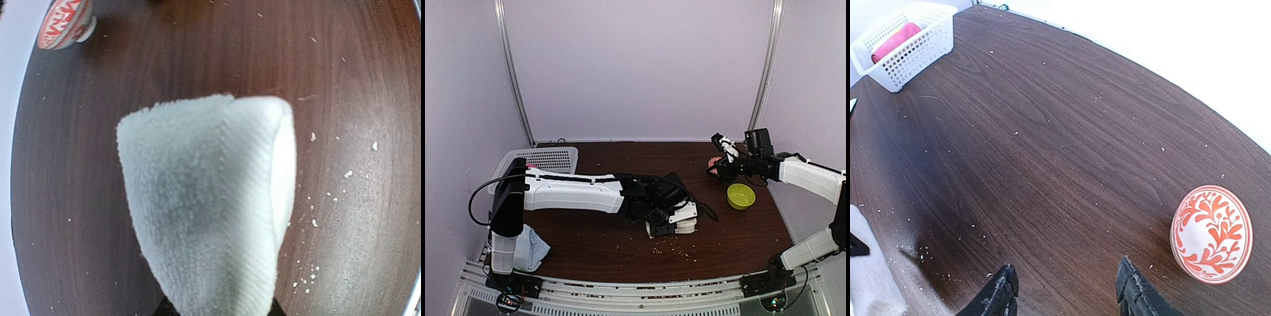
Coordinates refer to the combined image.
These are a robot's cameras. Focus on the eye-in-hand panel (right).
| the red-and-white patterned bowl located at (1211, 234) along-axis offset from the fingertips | 111 millimetres |
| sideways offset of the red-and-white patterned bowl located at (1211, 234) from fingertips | 190 millimetres right |
